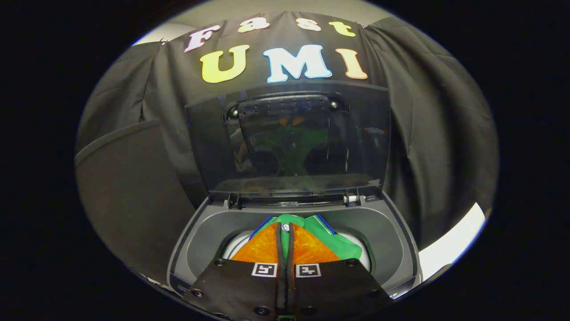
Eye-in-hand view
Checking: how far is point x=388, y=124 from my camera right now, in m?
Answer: 0.185 m
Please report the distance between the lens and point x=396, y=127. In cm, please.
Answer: 59.1 cm
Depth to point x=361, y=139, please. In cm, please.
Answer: 20.3 cm
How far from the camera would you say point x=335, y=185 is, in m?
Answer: 0.246 m
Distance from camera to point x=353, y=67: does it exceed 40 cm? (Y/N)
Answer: Y
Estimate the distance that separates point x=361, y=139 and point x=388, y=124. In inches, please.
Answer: 2.3 in
